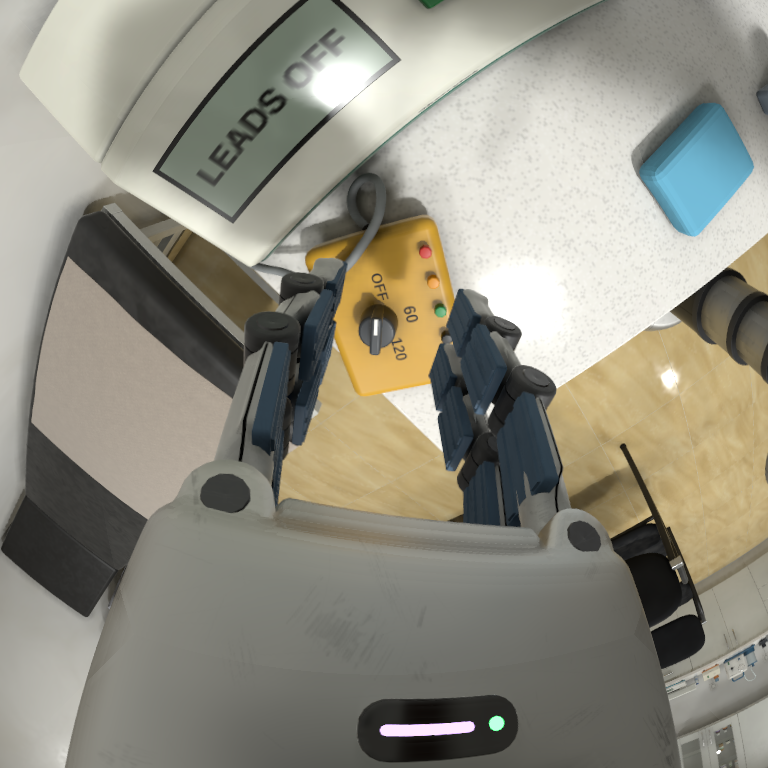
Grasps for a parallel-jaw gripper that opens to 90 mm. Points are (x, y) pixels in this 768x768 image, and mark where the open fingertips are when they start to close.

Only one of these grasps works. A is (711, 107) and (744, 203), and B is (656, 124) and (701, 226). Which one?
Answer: B

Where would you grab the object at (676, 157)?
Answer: [[642, 141], [681, 242]]

